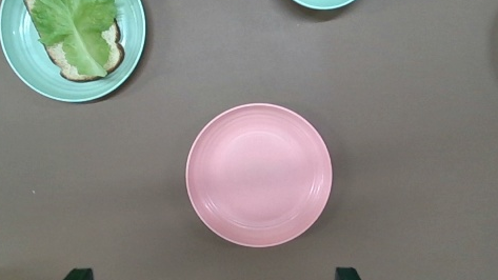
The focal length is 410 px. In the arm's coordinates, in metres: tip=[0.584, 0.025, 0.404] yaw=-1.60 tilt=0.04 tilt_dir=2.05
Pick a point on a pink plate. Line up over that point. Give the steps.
Pink plate: at (259, 175)
Spot straight below the gripper: (244, 136)
Error right in the image ≈ 0.021 m
Error up in the image ≈ -0.055 m
Image right, in the arm's axes = (cos(yaw), sin(yaw)) = (cos(-1.60), sin(-1.60)) = (-0.029, -1.000)
Image up, in the arm's axes = (-sin(yaw), cos(yaw)) = (1.000, -0.029)
Move = error right × image right + error up × image up = 0.021 × (-0.029, -1.000) + (-0.055) × (1.000, -0.029) = (-0.056, -0.019) m
New position = tip + move = (0.584, 0.025) + (-0.056, -0.019) = (0.528, 0.006) m
Length of the move = √((-0.056)² + (-0.019)²) = 0.059 m
Lined up already (within 0.02 m)? 0.059 ≥ 0.02, so no
